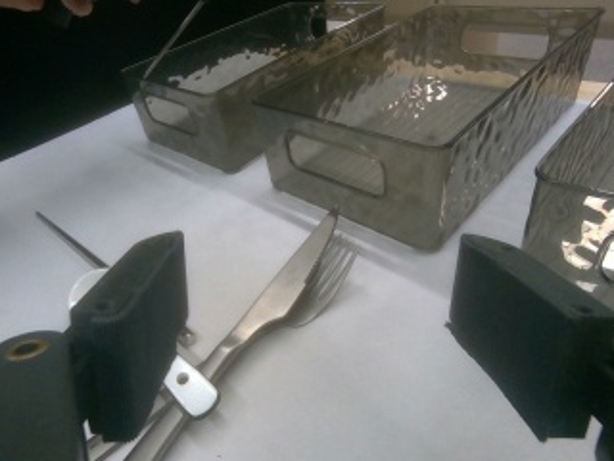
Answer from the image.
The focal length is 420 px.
**So how far away from us is the knife at 279,289 in this picture? [m]**
0.242 metres

**farther from camera: the spot at 246,141 or the fork at 329,277?**
The spot at 246,141

**Could you work out the distance between the fork at 329,277 and the knife at 279,289? [m]**
0.036 metres

**How far apart are the spot at 179,210 and the spot at 403,81 in real space, point to point? [m]**
0.270 metres

**Say whether the spot at 403,81 is located less than 0.86 metres from the camera that shot this. Write 1 for yes and 0 for no.**
1

